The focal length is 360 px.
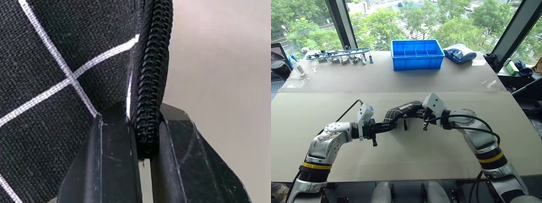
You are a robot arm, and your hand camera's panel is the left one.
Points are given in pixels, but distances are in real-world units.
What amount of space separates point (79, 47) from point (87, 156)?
0.159ft

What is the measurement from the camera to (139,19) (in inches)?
3.98

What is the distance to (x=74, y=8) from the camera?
110mm

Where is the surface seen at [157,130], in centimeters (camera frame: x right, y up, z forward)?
(0.5, -0.7, 8.5)

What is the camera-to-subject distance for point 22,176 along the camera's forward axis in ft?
0.387

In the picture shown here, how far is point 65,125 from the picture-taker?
0.112 meters

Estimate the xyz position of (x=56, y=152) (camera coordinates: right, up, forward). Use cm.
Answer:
(-2.6, -1.7, 11.5)

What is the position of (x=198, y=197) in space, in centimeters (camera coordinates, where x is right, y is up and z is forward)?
(1.1, -1.7, 6.4)

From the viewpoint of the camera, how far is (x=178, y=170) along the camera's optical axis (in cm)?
6.8

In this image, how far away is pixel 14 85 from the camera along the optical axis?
115 millimetres

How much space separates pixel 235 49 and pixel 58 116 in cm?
23.1

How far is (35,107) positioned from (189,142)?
5.5 centimetres

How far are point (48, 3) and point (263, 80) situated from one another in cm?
22.5

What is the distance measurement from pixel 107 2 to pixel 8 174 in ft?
0.216

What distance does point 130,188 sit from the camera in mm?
65

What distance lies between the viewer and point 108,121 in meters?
0.083

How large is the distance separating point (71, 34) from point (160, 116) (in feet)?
0.140

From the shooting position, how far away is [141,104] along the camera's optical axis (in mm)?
87
